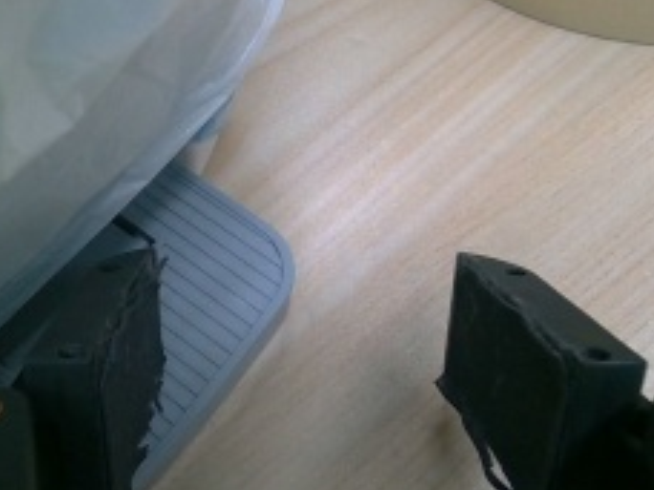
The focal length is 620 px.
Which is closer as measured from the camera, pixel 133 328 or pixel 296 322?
pixel 133 328

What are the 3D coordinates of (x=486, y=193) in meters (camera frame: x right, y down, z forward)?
(0.034, -0.011, 0.141)

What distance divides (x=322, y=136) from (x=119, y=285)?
79 millimetres

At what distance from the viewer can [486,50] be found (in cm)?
16.4

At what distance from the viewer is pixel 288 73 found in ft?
0.526

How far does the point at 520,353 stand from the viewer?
7.9 centimetres

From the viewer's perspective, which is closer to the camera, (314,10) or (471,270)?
(471,270)

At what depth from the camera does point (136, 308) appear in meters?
0.081

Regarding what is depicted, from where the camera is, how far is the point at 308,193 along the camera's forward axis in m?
0.141

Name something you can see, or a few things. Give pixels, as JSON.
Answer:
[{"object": "grey pedal", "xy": [213, 285]}]

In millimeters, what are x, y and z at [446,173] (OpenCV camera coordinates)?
(26, -16, 144)

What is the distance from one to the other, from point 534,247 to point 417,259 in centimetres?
2.4

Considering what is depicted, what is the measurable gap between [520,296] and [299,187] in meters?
0.069

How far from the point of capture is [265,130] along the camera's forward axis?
0.151 meters

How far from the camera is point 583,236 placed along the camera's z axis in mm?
135

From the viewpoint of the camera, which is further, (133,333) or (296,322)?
(296,322)

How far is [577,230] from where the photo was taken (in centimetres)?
13.6

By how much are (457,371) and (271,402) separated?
0.038m
